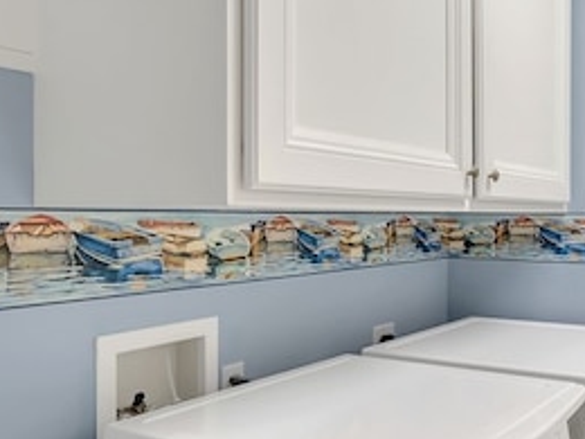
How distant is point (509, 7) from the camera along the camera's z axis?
1.69 m

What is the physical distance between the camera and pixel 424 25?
1321 mm

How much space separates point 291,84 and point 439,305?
1.59 meters

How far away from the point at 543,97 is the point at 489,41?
42 cm

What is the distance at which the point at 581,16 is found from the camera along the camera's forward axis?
2.10 metres

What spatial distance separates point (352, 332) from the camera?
1930 mm

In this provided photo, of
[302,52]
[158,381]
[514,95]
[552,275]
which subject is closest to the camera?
[302,52]

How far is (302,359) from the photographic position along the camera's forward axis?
1.75 meters

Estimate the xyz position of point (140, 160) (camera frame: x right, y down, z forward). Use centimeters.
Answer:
(-21, -9, 106)

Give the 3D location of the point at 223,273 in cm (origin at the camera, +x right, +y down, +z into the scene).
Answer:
(-14, 12, 156)

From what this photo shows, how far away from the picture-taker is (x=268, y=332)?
5.43 feet

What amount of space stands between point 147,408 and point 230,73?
0.77 metres

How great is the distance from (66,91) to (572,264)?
1.63 meters

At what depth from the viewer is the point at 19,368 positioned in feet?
3.97

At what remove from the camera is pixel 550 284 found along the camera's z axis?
7.08 ft

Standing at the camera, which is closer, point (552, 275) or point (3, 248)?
point (3, 248)

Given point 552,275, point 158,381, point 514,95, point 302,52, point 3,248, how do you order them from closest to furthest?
point 302,52, point 3,248, point 158,381, point 514,95, point 552,275

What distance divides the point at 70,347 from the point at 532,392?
2.87 ft

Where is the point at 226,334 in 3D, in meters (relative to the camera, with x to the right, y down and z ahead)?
(-0.13, 0.26, 1.55)

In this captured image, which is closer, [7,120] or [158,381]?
[7,120]

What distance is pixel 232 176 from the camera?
0.94 metres

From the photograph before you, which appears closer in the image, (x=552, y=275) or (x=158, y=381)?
(x=158, y=381)

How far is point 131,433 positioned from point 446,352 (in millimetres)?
857
